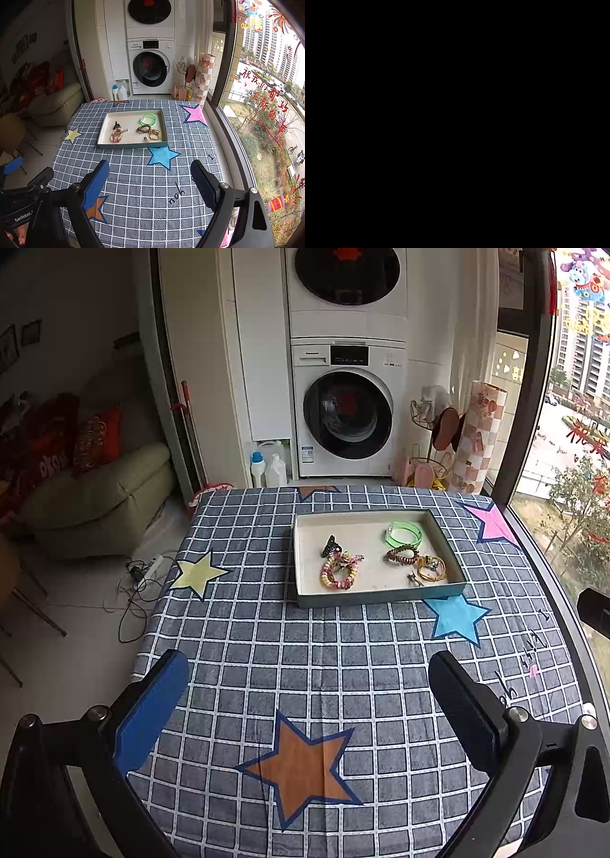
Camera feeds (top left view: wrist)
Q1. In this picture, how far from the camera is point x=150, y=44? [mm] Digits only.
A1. 1164

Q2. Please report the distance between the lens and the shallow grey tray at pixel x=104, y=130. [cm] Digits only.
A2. 53.9

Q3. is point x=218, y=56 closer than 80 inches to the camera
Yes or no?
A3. yes

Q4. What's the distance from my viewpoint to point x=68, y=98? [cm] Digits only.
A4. 110.0

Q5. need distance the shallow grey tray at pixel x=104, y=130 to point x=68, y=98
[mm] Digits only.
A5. 991

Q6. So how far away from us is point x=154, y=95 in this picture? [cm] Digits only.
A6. 173.6

